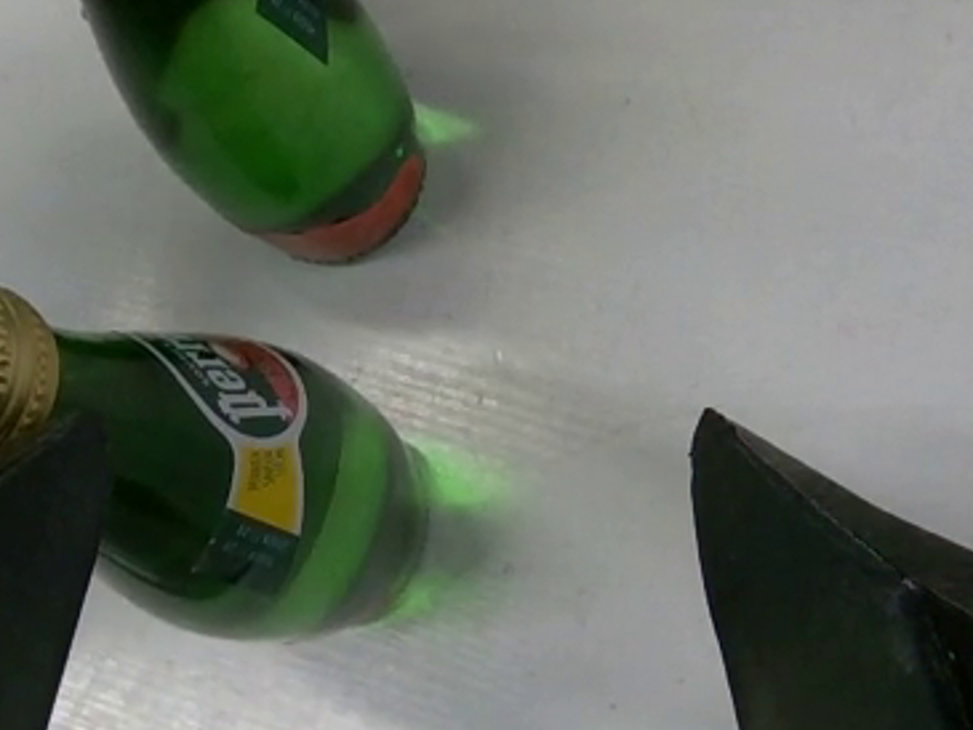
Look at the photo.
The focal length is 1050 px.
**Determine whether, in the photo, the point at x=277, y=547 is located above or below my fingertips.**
The point at x=277, y=547 appears below the fingertips in the photo.

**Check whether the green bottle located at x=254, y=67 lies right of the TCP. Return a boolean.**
False

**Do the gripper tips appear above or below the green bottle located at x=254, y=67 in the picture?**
The gripper tips appear below the green bottle located at x=254, y=67 in the picture.

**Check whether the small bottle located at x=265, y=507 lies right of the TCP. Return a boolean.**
False

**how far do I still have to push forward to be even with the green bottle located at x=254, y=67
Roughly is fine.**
It's 11cm.

